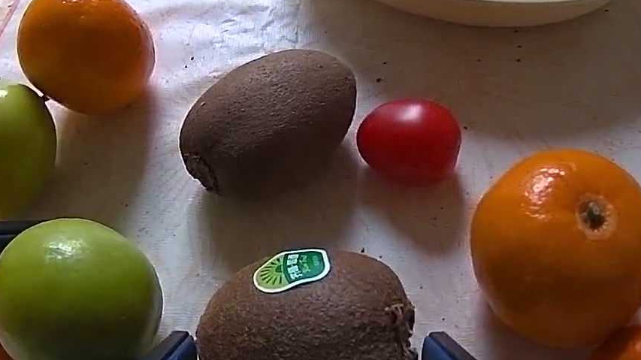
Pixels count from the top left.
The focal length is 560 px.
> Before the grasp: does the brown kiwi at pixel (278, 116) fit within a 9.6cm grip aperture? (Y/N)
Y
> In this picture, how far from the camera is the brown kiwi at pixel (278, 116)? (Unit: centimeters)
17.8cm
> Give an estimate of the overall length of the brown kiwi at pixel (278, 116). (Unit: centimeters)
6.5cm
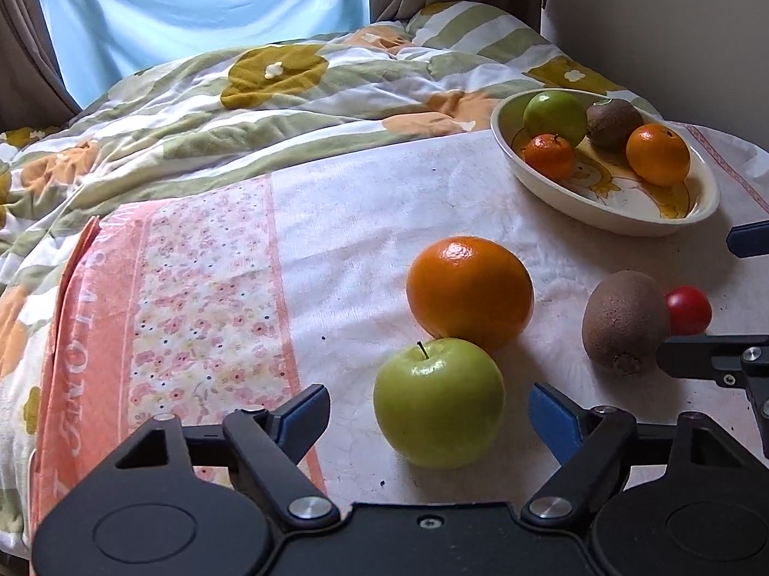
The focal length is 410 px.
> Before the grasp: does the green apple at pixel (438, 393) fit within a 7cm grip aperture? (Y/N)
Y
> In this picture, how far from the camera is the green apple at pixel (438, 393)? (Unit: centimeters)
14.7cm
